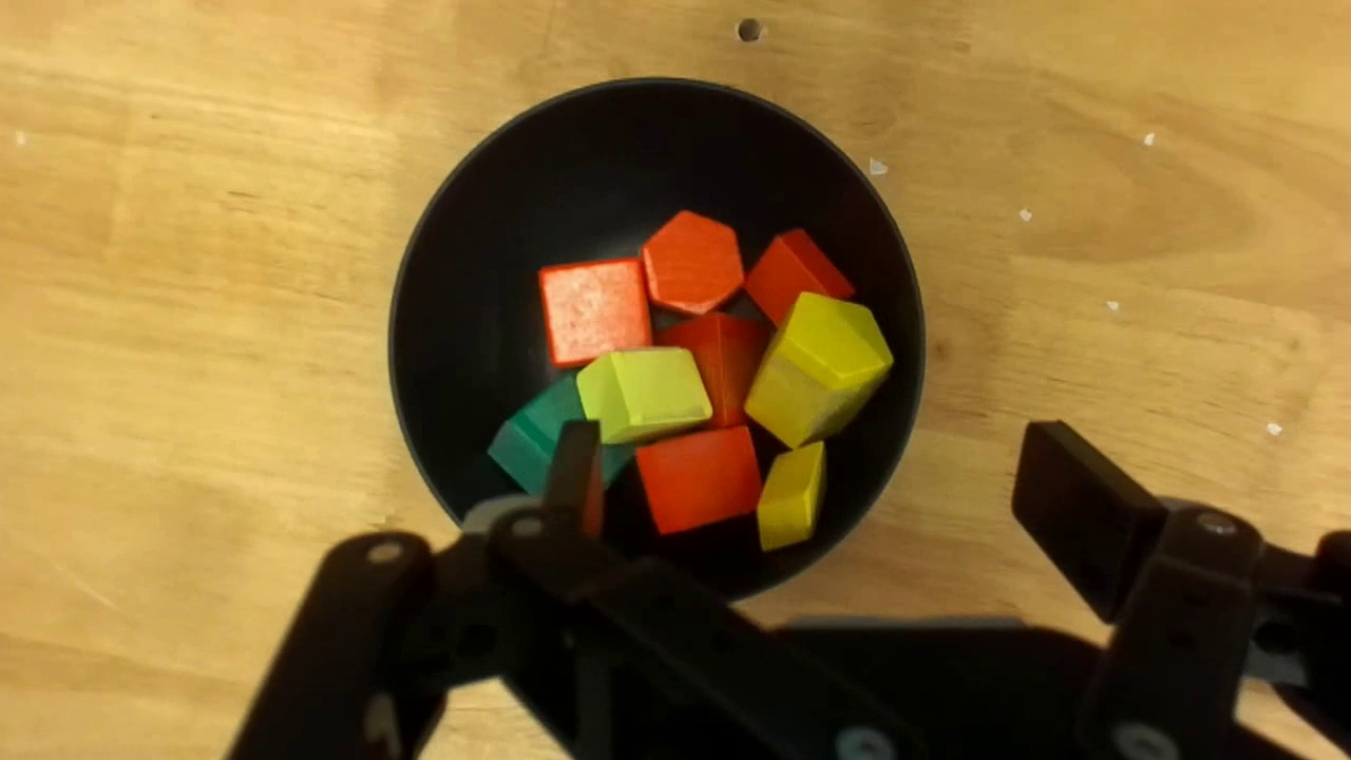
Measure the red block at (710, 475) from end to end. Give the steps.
True size ≈ 4.0 cm
Opposite edges: (646, 493), (756, 463)
Size in pixels = √((756 - 646)² + (493 - 463)²) = 114 px
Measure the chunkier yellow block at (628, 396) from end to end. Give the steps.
True size ≈ 4.2 cm
Opposite edges: (584, 410), (699, 374)
Size in pixels = √((699 - 584)² + (410 - 374)²) = 121 px
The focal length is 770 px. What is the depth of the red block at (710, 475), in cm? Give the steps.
Distance = focal length × true size / size in pixels = 770 × 4.0 / 114 = 27.0 cm
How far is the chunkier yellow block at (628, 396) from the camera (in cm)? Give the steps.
Distance = focal length × true size / size in pixels = 770 × 4.2 / 121 = 26.7 cm
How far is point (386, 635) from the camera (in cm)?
9.1
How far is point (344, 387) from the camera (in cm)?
31.3
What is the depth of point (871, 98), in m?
0.316
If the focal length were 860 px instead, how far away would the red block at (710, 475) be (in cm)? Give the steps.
Distance = focal length × true size / size in pixels = 860 × 4.0 / 114 = 30.2 cm
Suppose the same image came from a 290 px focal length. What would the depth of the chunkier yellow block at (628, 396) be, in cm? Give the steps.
Distance = focal length × true size / size in pixels = 290 × 4.2 / 121 = 10.1 cm
